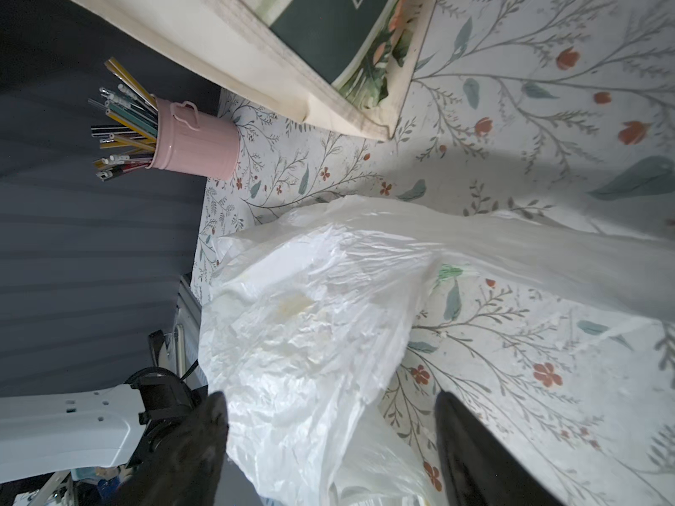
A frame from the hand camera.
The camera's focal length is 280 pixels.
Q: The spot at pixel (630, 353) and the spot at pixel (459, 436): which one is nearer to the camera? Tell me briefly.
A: The spot at pixel (459, 436), it seems.
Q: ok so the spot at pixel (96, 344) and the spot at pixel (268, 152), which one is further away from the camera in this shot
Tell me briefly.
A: The spot at pixel (96, 344) is farther.
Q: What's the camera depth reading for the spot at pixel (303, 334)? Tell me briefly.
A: Estimated at 0.164m.
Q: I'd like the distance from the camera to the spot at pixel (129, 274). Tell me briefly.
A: The spot at pixel (129, 274) sits about 0.556m away.
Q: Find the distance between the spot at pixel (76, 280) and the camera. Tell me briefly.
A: It's roughly 0.501m from the lens.
